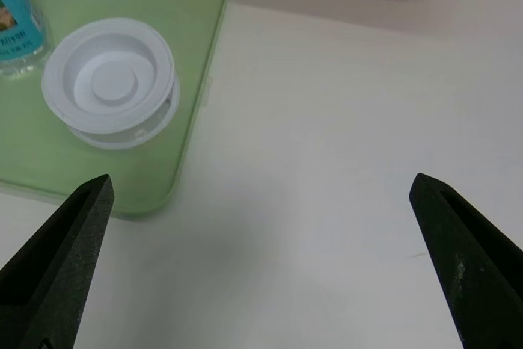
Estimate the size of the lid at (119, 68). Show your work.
Real size ≈ 10.4 cm
Endpoints: (54, 112), (163, 39)
Size in the image = √((163 − 54)² + (112 − 39)²) = 131 px
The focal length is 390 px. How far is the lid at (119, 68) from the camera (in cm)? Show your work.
Distance = focal length × real size / size in the image = 390 × 10.4 / 131 = 31.0 cm
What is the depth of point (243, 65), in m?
0.349
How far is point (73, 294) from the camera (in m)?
0.088
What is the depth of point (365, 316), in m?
0.288
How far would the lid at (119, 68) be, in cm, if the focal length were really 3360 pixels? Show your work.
Distance = focal length × real size / size in the image = 3360 × 10.4 / 131 = 266.7 cm
